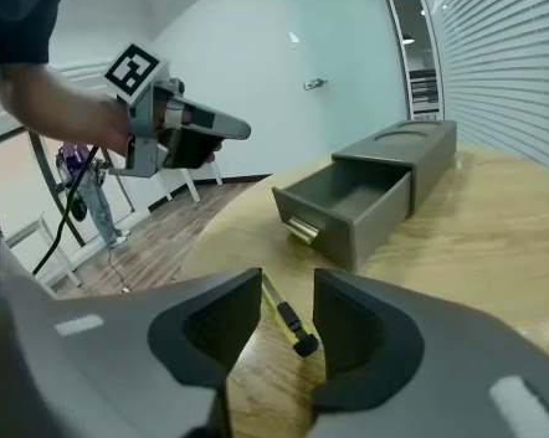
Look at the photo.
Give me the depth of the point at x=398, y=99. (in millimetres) 1115 millimetres
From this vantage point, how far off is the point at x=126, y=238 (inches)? 76.1 inches
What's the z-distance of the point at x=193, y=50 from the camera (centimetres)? 158.7 centimetres
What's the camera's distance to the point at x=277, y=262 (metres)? 0.196 metres
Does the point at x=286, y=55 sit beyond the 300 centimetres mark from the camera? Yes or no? No
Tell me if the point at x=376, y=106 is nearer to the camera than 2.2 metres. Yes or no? Yes
